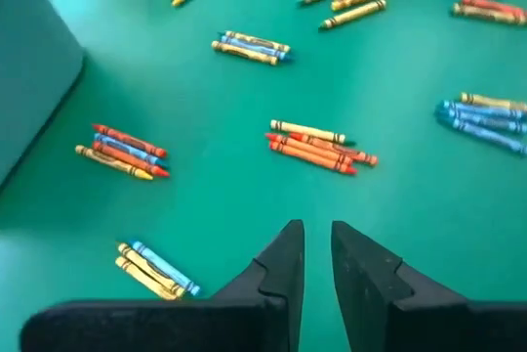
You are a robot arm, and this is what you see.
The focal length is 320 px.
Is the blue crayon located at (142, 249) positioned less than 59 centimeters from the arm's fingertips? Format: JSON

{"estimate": true}

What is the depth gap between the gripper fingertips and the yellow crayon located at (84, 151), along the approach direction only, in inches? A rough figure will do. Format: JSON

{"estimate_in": 9}

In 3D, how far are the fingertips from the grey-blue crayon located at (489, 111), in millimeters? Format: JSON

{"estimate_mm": 306}

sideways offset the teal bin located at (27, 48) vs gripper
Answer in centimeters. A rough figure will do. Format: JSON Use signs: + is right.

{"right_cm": -25}

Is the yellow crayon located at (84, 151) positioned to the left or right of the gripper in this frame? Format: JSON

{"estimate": "left"}

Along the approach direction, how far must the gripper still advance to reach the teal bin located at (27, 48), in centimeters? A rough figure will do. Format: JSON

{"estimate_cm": 22}

